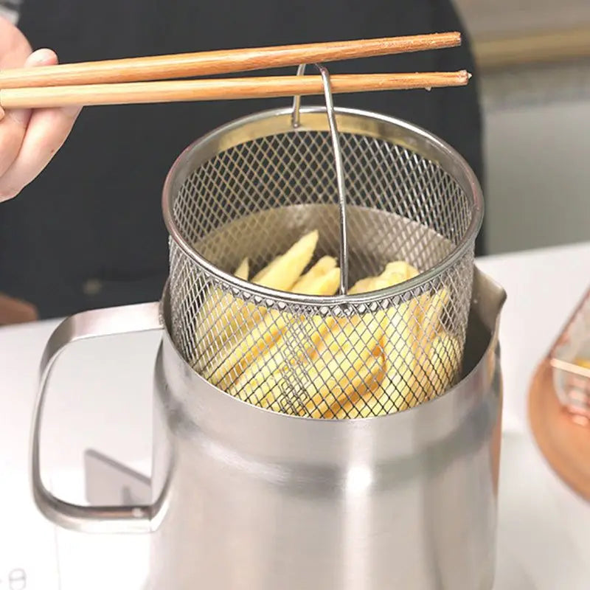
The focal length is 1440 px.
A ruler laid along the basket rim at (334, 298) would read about 4 inches.
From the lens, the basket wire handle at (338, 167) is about 19 inches away.
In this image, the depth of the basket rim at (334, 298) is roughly 18 inches.
